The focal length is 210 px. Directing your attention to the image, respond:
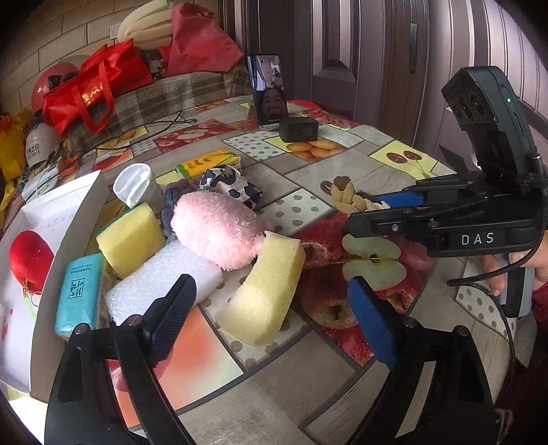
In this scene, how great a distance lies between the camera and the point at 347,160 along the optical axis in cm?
29.9

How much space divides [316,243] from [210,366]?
12.8 cm

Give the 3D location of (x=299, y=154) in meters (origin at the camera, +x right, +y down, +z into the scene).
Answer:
(0.043, -0.106, 0.310)

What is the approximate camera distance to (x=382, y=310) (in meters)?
0.074

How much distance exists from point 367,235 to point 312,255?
0.049 metres

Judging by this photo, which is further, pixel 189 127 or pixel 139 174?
pixel 189 127

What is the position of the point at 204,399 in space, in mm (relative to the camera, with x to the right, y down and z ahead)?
(-41, 107, 90)

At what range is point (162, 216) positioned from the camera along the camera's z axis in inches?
6.30

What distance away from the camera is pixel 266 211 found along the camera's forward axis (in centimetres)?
21.3

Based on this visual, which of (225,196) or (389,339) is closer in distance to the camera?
(389,339)

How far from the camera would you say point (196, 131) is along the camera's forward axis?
407 millimetres

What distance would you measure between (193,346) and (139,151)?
399 millimetres

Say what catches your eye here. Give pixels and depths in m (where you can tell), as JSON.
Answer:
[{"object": "teal tissue pack", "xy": [79, 294]}, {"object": "white tray", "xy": [45, 301]}, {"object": "pale yellow sponge", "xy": [264, 291], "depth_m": 0.113}, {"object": "pink plush", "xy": [216, 233], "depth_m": 0.130}, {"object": "white foam block", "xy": [164, 282], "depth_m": 0.129}, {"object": "white cup", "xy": [135, 183], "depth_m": 0.155}]

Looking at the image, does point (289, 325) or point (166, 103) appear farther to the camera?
point (166, 103)

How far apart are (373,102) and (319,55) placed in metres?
0.304

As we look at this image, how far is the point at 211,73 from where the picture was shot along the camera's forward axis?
575 mm

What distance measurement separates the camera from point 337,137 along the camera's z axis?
36.1cm

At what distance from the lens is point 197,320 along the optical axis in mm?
131
